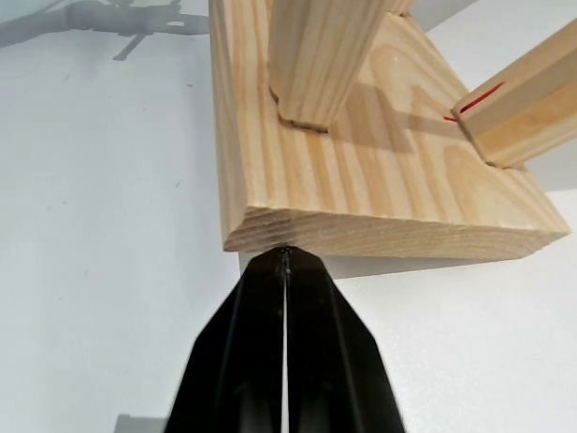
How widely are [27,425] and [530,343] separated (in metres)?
0.215

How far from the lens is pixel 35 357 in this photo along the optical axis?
12.6cm

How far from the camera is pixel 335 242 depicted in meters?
0.100

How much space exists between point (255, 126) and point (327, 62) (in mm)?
28

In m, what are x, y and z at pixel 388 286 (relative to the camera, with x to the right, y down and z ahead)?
(0.047, 0.033, 0.131)

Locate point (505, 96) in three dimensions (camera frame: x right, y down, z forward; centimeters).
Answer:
(8.8, -4.9, 12.0)

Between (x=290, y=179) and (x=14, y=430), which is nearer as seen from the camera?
(x=290, y=179)

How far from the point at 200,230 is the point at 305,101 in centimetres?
9.6

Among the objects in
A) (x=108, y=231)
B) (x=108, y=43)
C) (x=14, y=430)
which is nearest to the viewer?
(x=14, y=430)

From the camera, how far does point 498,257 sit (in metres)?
0.130

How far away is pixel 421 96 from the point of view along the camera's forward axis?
14.0 cm

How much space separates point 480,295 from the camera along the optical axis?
0.125 m

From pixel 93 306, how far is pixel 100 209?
0.061 metres

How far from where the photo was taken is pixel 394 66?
15.1 centimetres

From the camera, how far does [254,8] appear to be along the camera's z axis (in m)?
0.132

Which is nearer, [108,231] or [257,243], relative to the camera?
[257,243]

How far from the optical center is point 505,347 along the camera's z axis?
114 mm

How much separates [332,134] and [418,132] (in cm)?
4.4

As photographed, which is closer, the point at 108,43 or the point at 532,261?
the point at 532,261

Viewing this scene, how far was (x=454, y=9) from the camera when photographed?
255mm

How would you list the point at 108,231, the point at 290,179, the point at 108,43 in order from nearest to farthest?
the point at 290,179 → the point at 108,231 → the point at 108,43

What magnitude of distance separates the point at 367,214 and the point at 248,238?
0.125ft

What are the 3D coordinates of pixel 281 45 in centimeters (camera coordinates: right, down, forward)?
(-0.2, -4.8, 8.4)
